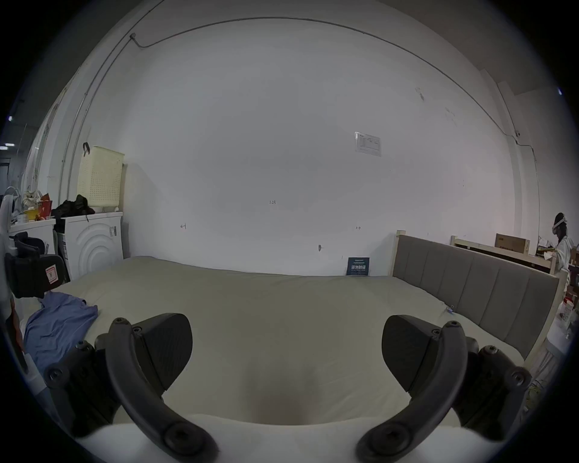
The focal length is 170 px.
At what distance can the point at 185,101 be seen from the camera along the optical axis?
37.37 inches

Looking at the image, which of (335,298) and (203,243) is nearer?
(335,298)

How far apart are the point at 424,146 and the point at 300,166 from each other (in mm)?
1199

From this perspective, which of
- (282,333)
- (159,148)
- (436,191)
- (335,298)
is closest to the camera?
(282,333)

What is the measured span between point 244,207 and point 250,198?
0.240ft

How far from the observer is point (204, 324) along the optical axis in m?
0.492

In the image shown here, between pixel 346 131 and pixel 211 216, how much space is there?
1.134 meters

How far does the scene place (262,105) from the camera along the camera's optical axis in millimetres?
1006

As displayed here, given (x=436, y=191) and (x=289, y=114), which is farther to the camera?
(x=436, y=191)

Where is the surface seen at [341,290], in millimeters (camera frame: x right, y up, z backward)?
(284, -319, -878)

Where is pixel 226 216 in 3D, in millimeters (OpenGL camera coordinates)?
(-418, 100, -1088)

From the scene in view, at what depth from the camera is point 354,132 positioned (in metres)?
1.072

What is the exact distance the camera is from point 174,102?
0.938m

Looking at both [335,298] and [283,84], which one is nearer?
[335,298]

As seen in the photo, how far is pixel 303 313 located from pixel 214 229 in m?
0.804

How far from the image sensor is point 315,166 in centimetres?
108.8

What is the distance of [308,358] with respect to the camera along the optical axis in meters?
0.392

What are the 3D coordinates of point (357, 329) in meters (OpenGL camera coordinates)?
(0.242, -0.351, -0.521)

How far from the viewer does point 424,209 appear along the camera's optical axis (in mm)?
1175

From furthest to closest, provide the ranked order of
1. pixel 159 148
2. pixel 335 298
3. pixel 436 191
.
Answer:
pixel 436 191, pixel 159 148, pixel 335 298

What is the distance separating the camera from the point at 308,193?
110.5cm

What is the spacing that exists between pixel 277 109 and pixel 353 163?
2.182ft

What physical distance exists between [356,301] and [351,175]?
82.6cm
